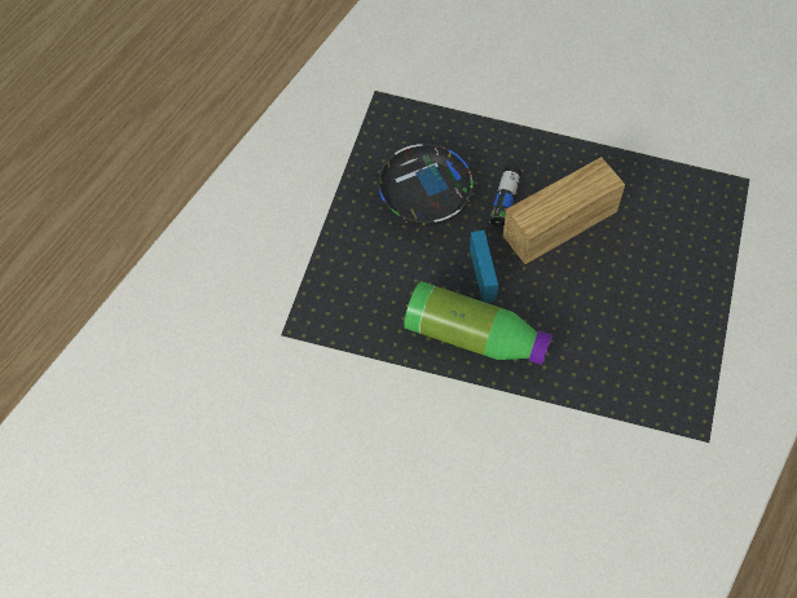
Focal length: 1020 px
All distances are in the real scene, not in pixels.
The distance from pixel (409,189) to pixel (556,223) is 16.5 centimetres.
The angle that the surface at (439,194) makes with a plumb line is 90°.
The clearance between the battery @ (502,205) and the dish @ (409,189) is 2.5 centimetres.
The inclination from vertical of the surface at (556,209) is 90°.
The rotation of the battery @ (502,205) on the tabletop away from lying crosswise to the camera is 74°.
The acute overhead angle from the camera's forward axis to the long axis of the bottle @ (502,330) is 66°.
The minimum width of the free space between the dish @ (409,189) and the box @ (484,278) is 3.2 centimetres.
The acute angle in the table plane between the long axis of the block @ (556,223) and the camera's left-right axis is 32°.
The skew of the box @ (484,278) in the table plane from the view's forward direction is 8°.
